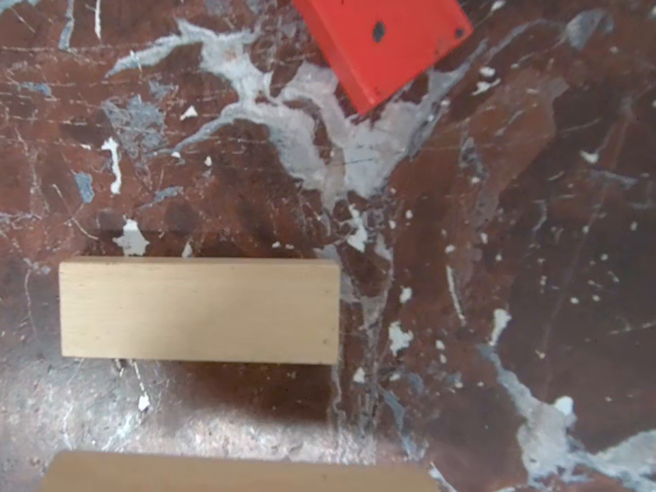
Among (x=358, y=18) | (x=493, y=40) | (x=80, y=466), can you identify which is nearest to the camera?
(x=80, y=466)

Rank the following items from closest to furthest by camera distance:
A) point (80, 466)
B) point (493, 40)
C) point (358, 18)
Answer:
point (80, 466) → point (358, 18) → point (493, 40)

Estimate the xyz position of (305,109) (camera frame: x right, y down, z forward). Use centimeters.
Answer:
(-0.8, -3.6, 13.2)

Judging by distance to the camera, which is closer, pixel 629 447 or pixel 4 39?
pixel 4 39

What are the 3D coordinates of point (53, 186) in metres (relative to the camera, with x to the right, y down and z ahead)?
(-0.081, -0.017, 0.124)

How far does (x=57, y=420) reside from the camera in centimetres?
13.0

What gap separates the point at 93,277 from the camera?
0.114 meters

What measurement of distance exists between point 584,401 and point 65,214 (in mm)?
160

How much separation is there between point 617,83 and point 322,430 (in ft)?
0.397

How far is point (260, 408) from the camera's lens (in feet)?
0.453

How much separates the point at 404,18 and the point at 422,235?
5.4 cm

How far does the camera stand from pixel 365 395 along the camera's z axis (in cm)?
14.2

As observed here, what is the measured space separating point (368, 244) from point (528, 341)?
5.3cm

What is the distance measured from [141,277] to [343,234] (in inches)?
2.28

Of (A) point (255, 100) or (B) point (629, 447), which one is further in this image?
(B) point (629, 447)

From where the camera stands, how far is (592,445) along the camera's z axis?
0.500ft

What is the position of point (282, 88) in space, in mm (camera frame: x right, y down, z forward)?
(-14, -41, 131)

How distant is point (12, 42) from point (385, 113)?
109 millimetres

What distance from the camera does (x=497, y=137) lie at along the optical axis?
5.53 inches

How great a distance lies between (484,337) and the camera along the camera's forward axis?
14.5 centimetres

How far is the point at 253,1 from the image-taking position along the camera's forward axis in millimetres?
128

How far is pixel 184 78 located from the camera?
12.7cm
